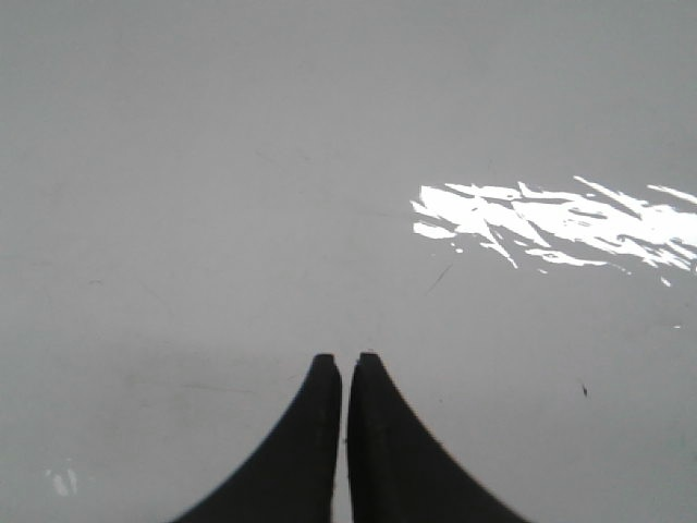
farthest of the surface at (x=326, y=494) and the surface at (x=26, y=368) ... surface at (x=26, y=368)
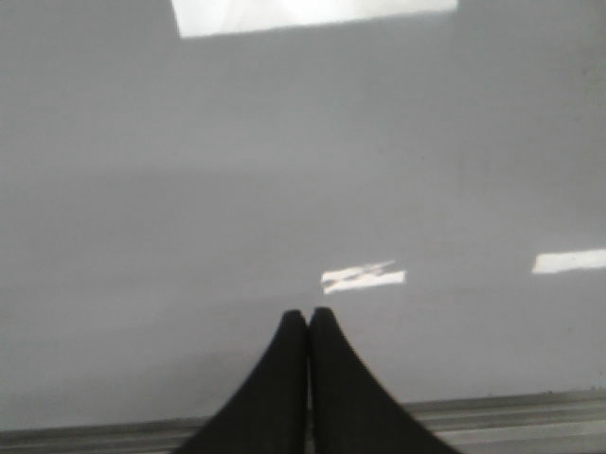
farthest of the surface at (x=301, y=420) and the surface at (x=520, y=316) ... surface at (x=520, y=316)
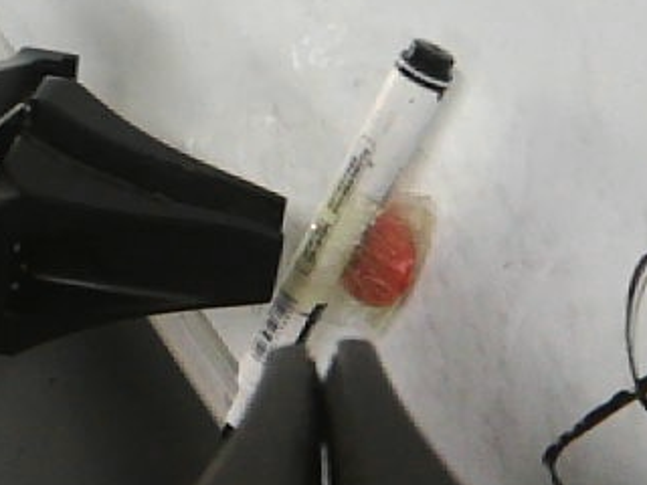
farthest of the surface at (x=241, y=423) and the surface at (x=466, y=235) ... surface at (x=466, y=235)
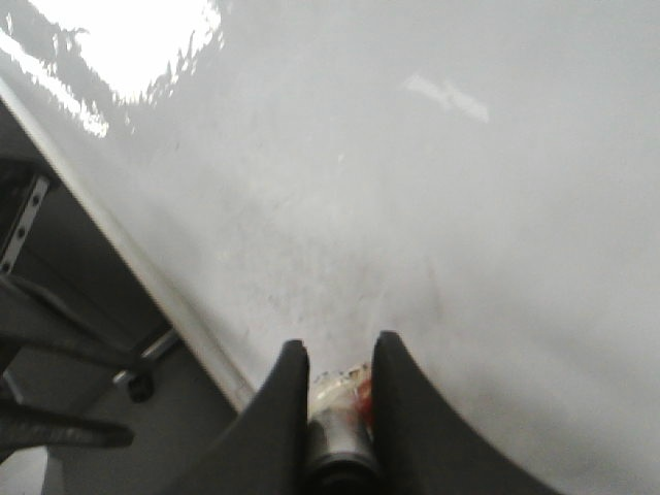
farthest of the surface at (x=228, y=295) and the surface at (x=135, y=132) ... surface at (x=135, y=132)
